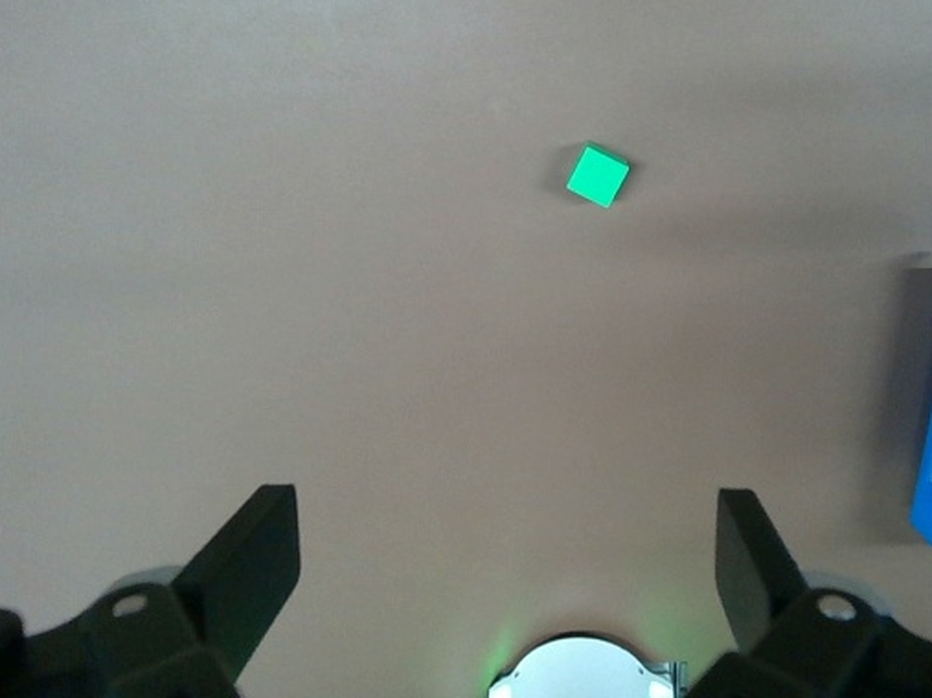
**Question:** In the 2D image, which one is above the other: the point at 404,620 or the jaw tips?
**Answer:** the jaw tips

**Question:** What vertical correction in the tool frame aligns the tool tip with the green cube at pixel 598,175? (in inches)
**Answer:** up: 3.8 inches

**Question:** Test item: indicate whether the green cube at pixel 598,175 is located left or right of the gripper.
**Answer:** right

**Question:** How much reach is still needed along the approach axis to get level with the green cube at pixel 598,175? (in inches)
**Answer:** about 14.8 inches

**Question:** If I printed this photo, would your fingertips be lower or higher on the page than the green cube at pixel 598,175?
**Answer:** lower

